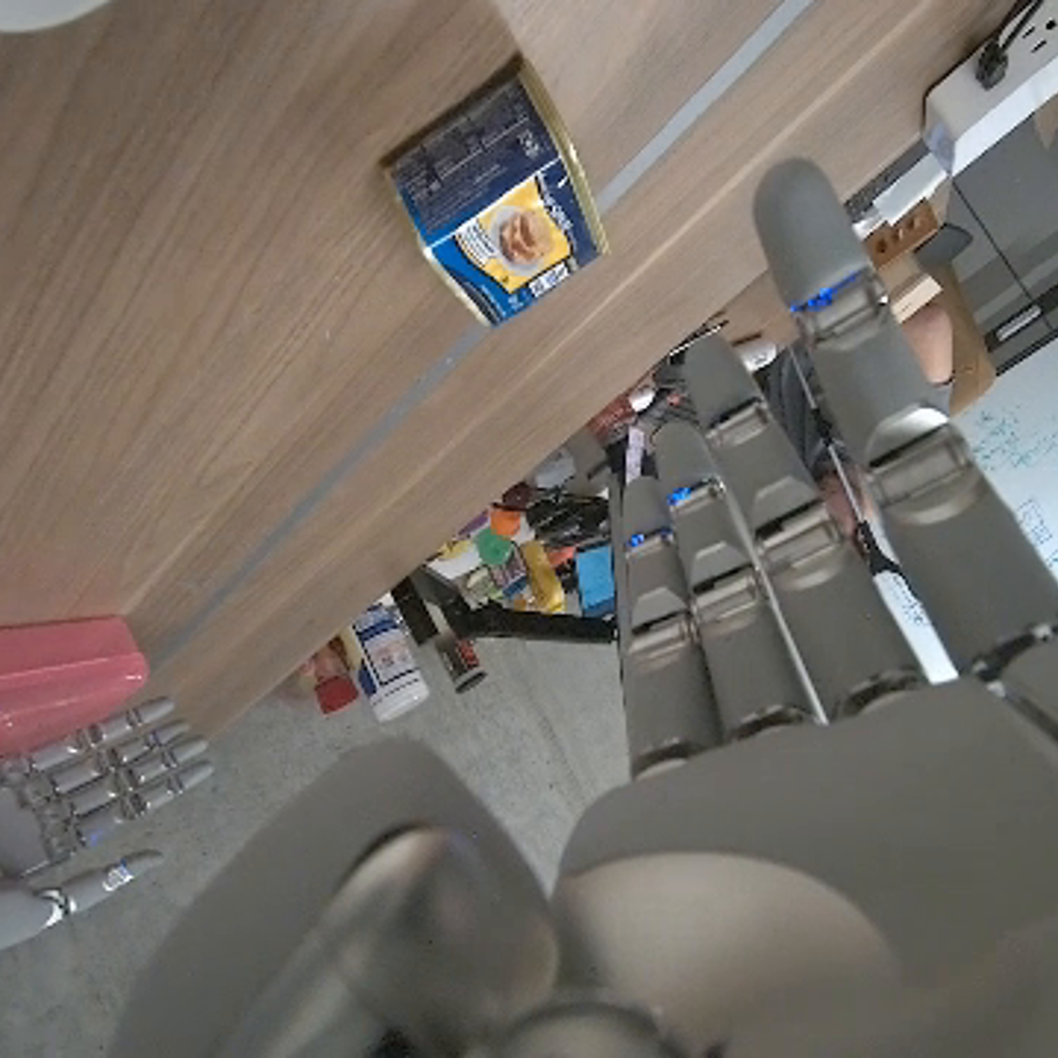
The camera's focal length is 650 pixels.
The physical width of the box comes out to 7.9 centimeters.
